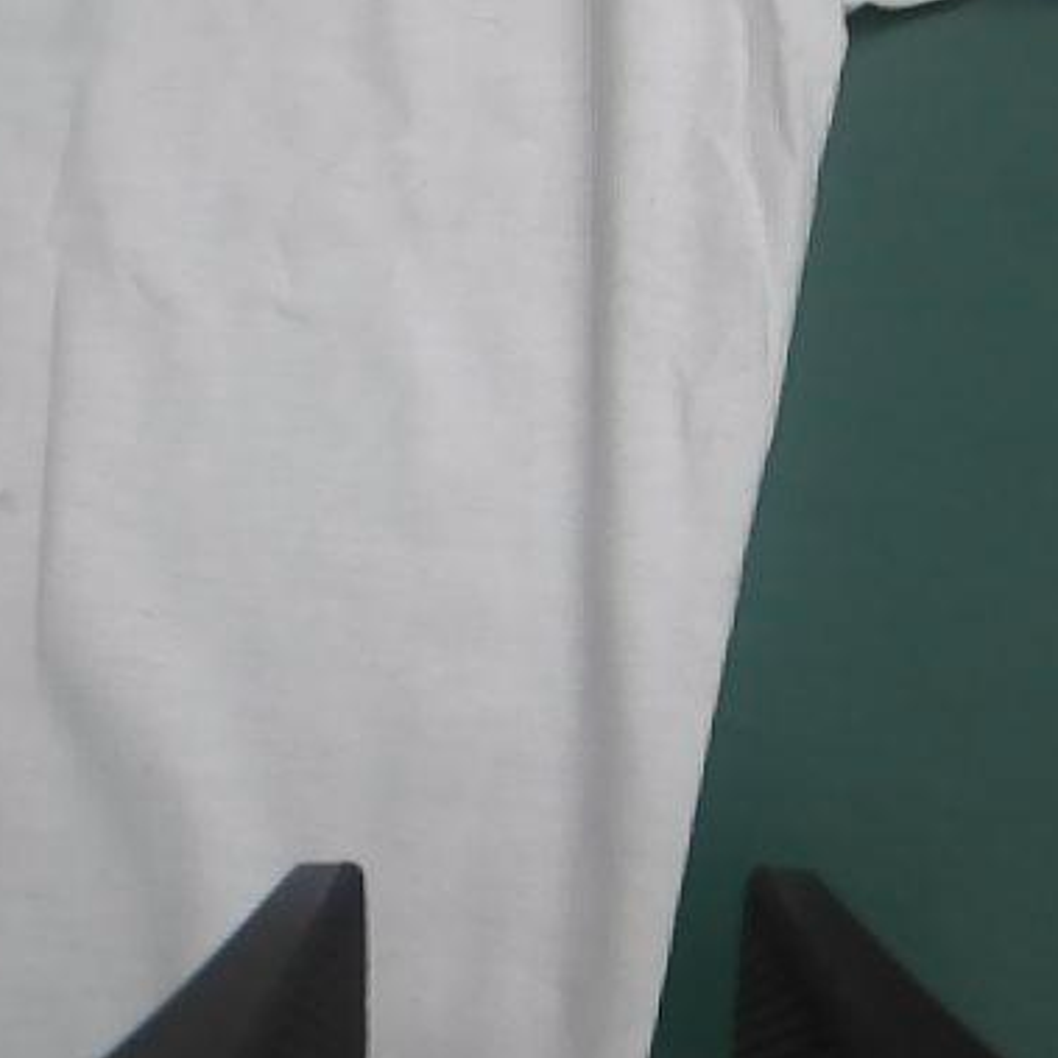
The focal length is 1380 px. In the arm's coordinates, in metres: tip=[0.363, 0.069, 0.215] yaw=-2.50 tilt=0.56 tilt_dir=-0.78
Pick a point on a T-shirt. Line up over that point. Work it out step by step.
T-shirt: pixel (207, 417)
Going straight down, the gripper lands at: (602, 917)
Gap right in the image ≈ -0.079 m
Gap up in the image ≈ 0.094 m
Image right, in the arm's axes = (cos(yaw), sin(yaw)) = (cos(-2.50), sin(-2.50)) = (-0.801, -0.598)
Image up, in the arm's axes = (-sin(yaw), cos(yaw)) = (0.598, -0.801)
Move = gap right × image right + gap up × image up = -0.079 × (-0.801, -0.598) + 0.094 × (0.598, -0.801) = (0.119, -0.028) m
Goal = tip + move = (0.363, 0.069) + (0.119, -0.028) = (0.482, 0.041) m
Distance to move = √(0.119² + (-0.028)²) = 0.122 m
Lined up before moving (within 0.02 m)? 0.122 ≥ 0.02, so no
